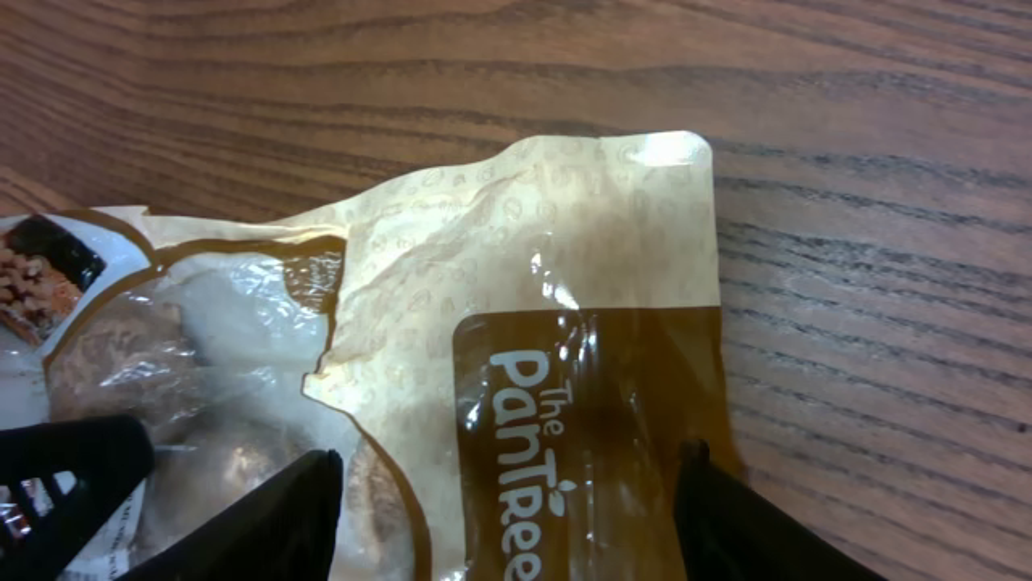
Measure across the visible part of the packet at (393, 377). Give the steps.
Physical size ≈ 18.2 cm
Edge pixels: (51, 409), (718, 347)
Size in pixels = √((718 − 51)² + (409 − 347)²) = 670 px
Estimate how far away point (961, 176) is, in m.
0.115
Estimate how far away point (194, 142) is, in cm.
18.6
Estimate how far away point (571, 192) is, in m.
0.127
